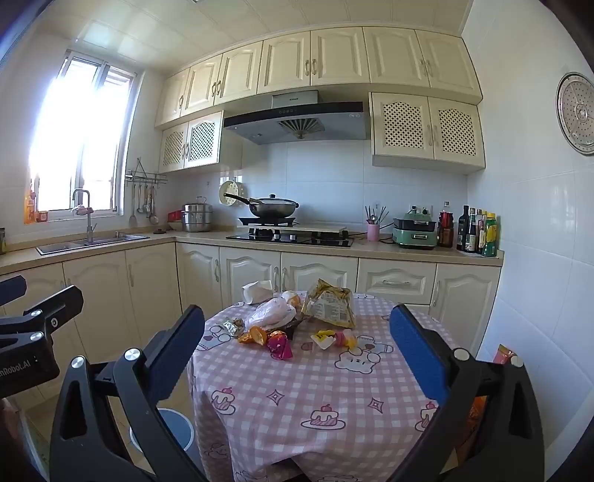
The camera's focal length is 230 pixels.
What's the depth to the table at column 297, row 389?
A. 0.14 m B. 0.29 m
B. 0.29 m
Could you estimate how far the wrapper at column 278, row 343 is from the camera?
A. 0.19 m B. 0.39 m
B. 0.39 m
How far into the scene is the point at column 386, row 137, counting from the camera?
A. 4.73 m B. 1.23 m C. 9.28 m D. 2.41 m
B. 1.23 m
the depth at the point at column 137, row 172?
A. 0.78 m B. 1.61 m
B. 1.61 m
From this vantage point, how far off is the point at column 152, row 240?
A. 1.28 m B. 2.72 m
A. 1.28 m
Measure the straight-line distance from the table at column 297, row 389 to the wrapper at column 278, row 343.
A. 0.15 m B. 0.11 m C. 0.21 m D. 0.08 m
B. 0.11 m
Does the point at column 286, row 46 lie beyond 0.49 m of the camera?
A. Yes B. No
A. Yes
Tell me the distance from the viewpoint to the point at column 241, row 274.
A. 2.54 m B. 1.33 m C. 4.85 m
B. 1.33 m
